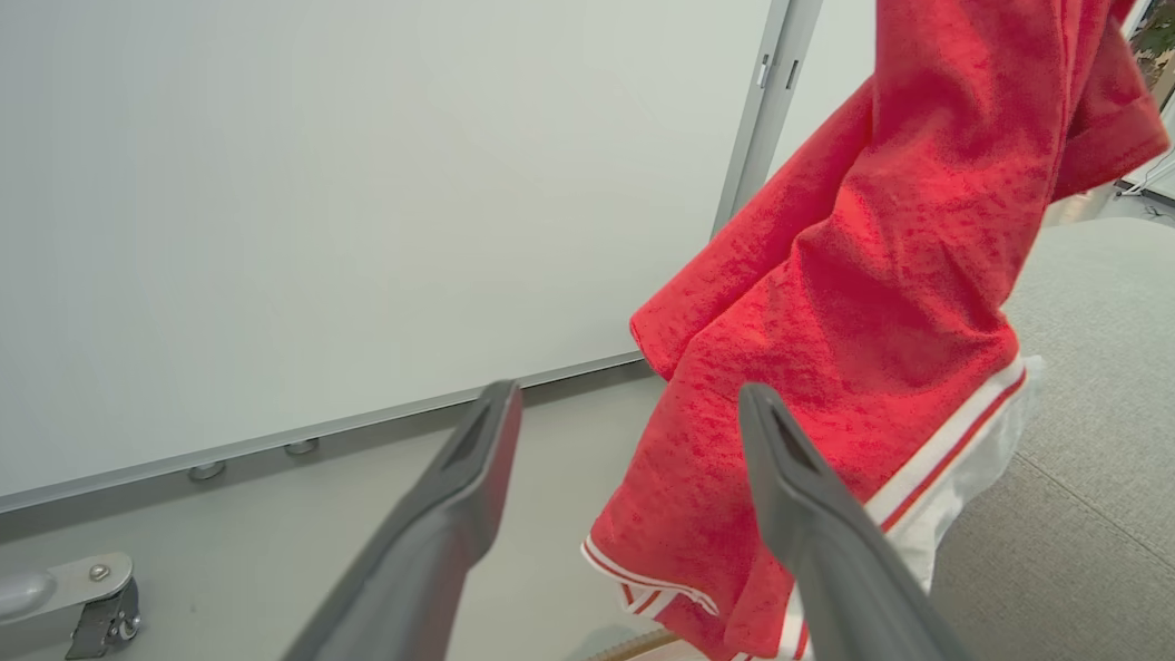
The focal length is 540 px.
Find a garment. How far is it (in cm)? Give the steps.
Pixel: (839, 295)
Edges: (743, 209), (1033, 395)
Apparent size = √((1033 − 743)² + (395 − 209)²) = 345 px
Physical size ≈ 12.3 cm
Depth = focal length × physical size / apparent size = 540 × 12.3 / 345 = 19.3 cm
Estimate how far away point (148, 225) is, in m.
0.428
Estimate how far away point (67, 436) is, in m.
0.479
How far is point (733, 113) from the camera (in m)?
0.684
